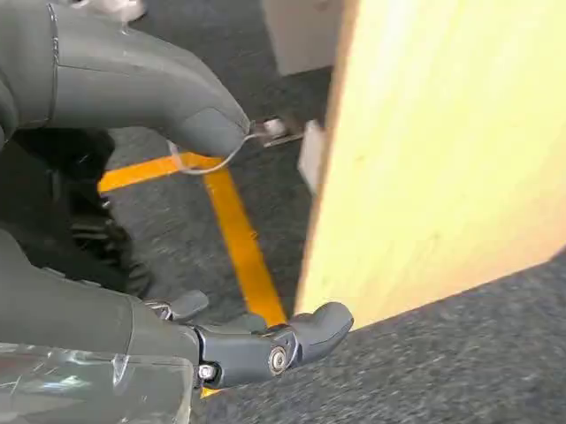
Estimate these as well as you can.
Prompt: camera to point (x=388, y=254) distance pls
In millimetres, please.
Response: 506mm.

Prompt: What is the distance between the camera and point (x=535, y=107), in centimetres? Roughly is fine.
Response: 36cm.

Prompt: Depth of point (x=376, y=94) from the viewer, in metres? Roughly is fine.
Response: 0.27m.

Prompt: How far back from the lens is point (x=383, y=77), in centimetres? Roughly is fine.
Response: 26cm.

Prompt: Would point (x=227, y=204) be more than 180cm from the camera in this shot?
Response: No.

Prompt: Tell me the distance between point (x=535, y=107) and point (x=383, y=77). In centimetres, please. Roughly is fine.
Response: 19cm.

